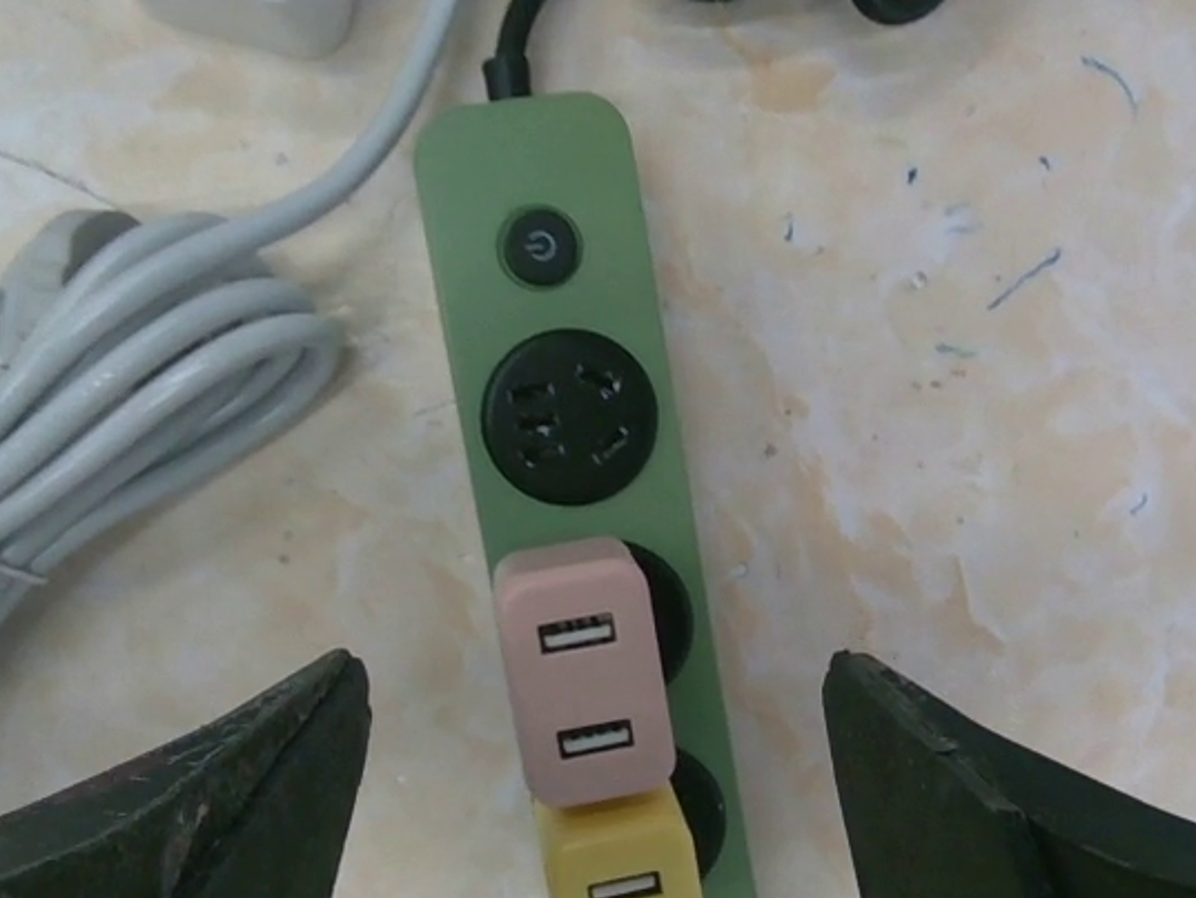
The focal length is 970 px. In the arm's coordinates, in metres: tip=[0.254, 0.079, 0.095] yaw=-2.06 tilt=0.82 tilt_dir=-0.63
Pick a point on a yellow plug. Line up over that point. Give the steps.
Yellow plug: at (615, 845)
Spot straight below the gripper: (594, 664)
Gap right in the image ≈ 0.004 m
Gap up in the image ≈ -0.031 m
Image right, in the arm's axes = (cos(yaw), sin(yaw)) = (cos(-2.06), sin(-2.06)) = (-0.470, -0.883)
Image up, in the arm's axes = (-sin(yaw), cos(yaw)) = (0.883, -0.470)
Move = gap right * image right + gap up * image up = 0.004 * (-0.470, -0.883) + (-0.031) * (0.883, -0.470) = (-0.029, 0.011) m
New position = tip + move = (0.254, 0.079) + (-0.029, 0.011) = (0.225, 0.090) m
Length of the move = sqrt((-0.029)^2 + 0.011^2) = 0.031 m
Lined up before the move (within 0.02 m)? 0.031 >= 0.02, so no
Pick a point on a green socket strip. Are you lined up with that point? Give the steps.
Green socket strip: at (524, 161)
Spot straight below the gripper: (594, 664)
Gap right in the image ≈ -0.009 m
Gap up in the image ≈ 0.095 m
Image right, in the arm's axes = (cos(yaw), sin(yaw)) = (cos(-2.06), sin(-2.06)) = (-0.470, -0.883)
Image up, in the arm's axes = (-sin(yaw), cos(yaw)) = (0.883, -0.470)
Move = gap right * image right + gap up * image up = -0.009 * (-0.470, -0.883) + 0.095 * (0.883, -0.470) = (0.088, -0.037) m
New position = tip + move = (0.254, 0.079) + (0.088, -0.037) = (0.342, 0.042) m
Length of the move = sqrt(0.088^2 + (-0.037)^2) = 0.095 m
Lined up (within 0.02 m)? 0.095 >= 0.02, so no
